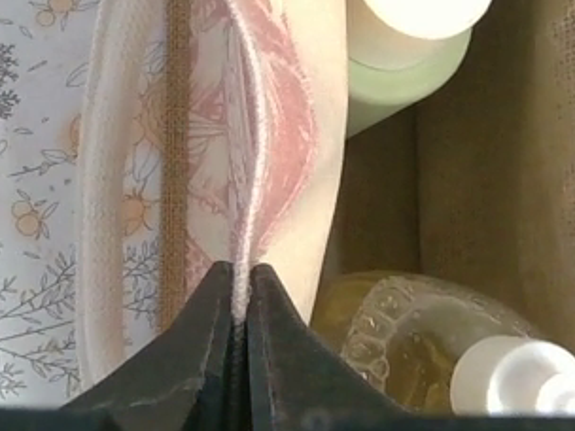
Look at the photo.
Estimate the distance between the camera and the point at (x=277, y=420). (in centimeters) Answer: 7.6
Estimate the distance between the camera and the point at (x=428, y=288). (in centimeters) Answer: 22.0
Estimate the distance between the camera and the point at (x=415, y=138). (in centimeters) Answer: 36.0
